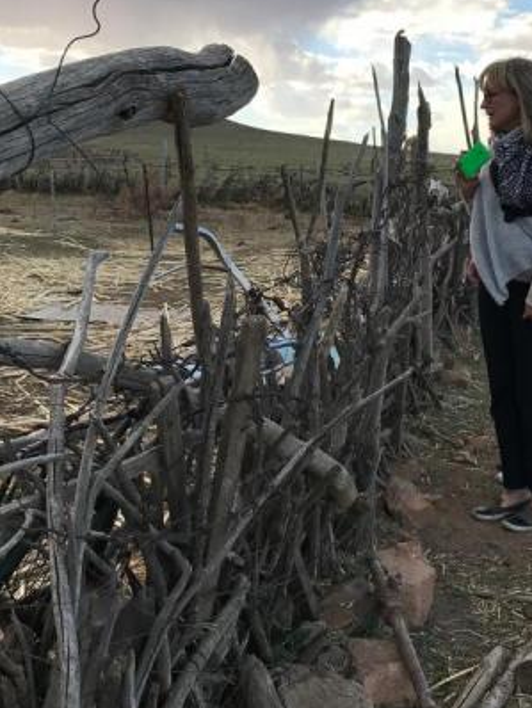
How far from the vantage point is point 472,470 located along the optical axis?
4.65 meters

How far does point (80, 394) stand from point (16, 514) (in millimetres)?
2767

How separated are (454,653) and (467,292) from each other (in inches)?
163

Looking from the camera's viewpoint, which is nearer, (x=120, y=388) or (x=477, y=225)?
(x=120, y=388)

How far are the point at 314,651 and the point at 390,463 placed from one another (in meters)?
1.71

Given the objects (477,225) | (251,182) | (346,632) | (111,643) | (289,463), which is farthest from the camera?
(251,182)

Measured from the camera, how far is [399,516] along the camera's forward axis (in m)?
3.97

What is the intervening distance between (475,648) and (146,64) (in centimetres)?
214

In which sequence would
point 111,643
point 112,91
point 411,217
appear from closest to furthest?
point 112,91
point 111,643
point 411,217

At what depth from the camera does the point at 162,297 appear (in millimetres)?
7916

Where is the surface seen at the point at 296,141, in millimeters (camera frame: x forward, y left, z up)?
(65069, -1898, 13074)

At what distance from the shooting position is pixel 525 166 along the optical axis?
3505 millimetres

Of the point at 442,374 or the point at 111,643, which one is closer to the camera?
the point at 111,643

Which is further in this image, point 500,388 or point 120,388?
point 500,388

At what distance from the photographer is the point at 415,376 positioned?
5.05 m

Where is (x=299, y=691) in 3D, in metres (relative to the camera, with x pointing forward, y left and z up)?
(2.52, -0.08, -0.80)

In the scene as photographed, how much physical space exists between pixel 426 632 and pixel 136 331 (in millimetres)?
3687

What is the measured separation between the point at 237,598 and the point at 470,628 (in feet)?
3.88

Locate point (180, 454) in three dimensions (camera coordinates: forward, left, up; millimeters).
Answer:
(2318, 183, -218)

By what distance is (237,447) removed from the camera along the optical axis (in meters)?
2.30

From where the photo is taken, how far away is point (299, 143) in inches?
2496

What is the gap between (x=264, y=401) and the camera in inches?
110

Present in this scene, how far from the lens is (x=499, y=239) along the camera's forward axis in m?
3.66
